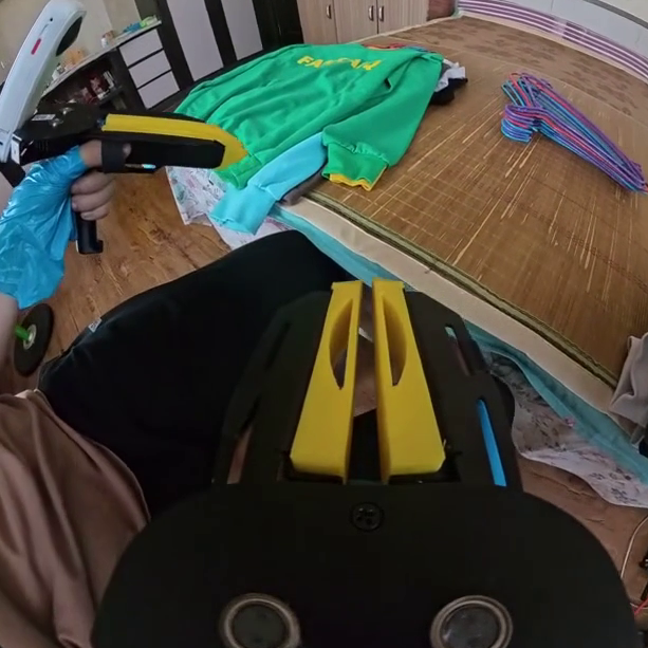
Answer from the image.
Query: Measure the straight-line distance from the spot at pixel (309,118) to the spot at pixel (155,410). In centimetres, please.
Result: 52.6 cm.
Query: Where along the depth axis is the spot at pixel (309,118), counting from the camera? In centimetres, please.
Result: 47.2 cm.
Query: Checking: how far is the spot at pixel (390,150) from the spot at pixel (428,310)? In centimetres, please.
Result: 42.4 cm.
